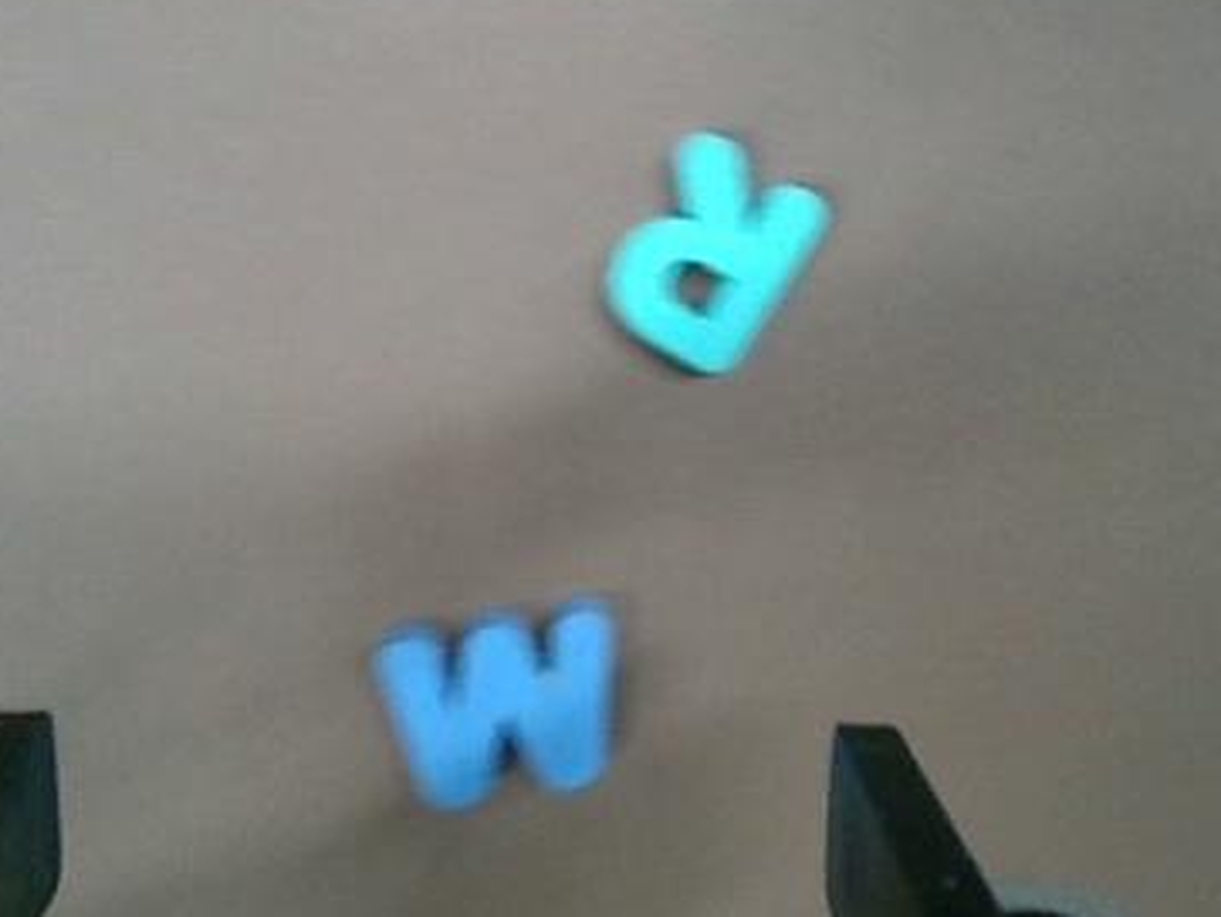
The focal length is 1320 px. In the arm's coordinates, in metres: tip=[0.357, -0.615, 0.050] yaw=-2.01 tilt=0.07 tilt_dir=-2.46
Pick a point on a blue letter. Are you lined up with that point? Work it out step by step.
Blue letter: at (492, 698)
Going straight down, the gripper lands at: (444, 614)
Gap right in the picture ≈ 0.007 m
Gap up in the picture ≈ -0.012 m
Picture right, in the arm's axes = (cos(yaw), sin(yaw)) = (cos(-2.01), sin(-2.01)) = (-0.425, -0.905)
Picture up, in the arm's axes = (-sin(yaw), cos(yaw)) = (0.905, -0.425)
Move = gap right × picture right + gap up × picture up = 0.007 × (-0.425, -0.905) + (-0.012) × (0.905, -0.425) = (-0.014, -0.001) m
Target = tip + move = (0.357, -0.615) + (-0.014, -0.001) = (0.343, -0.616) m
Distance to move = √((-0.014)² + (-0.001)²) = 0.014 m
Lined up (within 0.02 m)? 0.014 < 0.02, so yes
